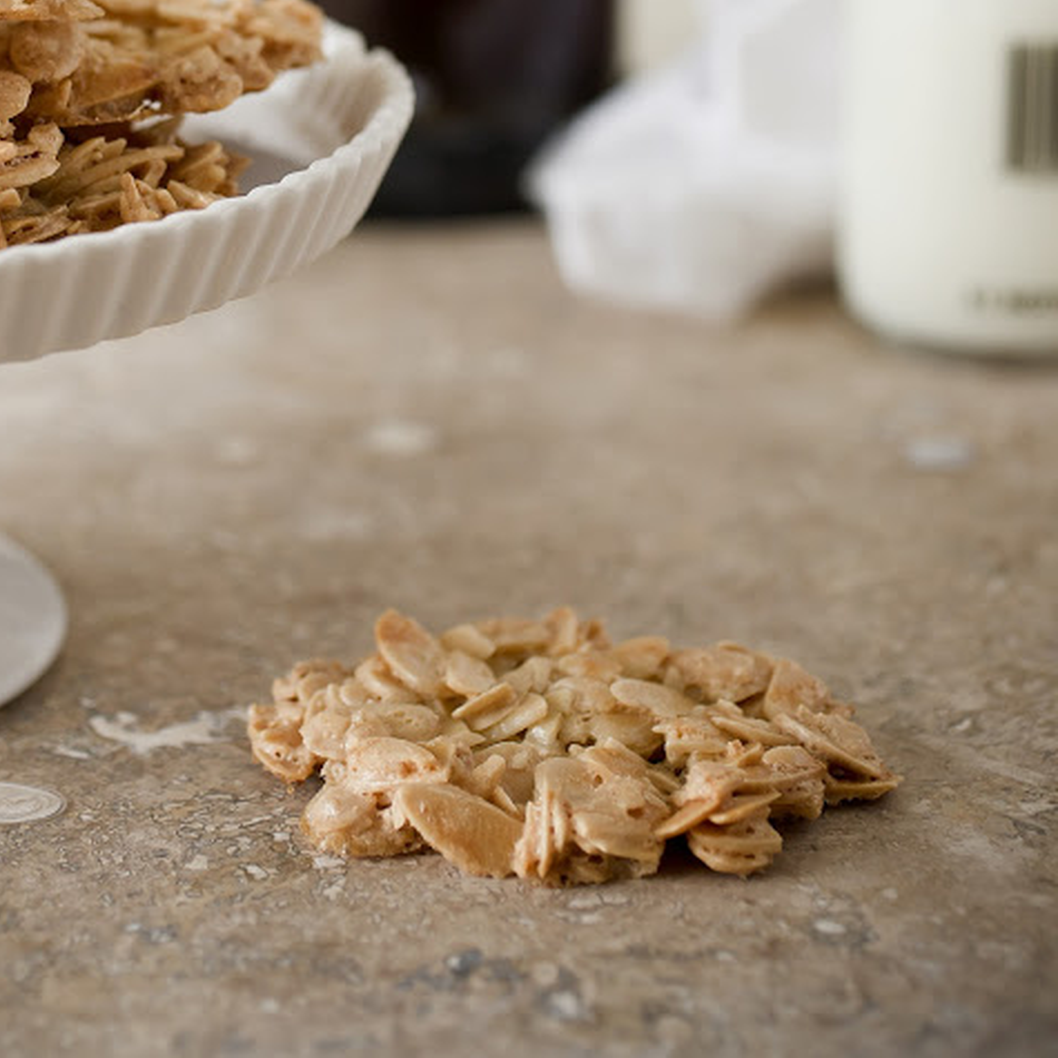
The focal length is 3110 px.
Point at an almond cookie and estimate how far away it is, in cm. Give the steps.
Location: (560, 749)
Edges: (252, 740), (898, 780)
Size in the image = sqrt((898 - 252)**2 + (780 - 740)**2) = 647 px
Physical size ~ 8.1 cm
Distance from the camera = focal length * physical size / size in the image = 3110 * 8.1 / 647 = 38.9 cm
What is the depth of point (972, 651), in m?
0.435
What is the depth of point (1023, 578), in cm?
46.1
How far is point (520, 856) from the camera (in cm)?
37.1
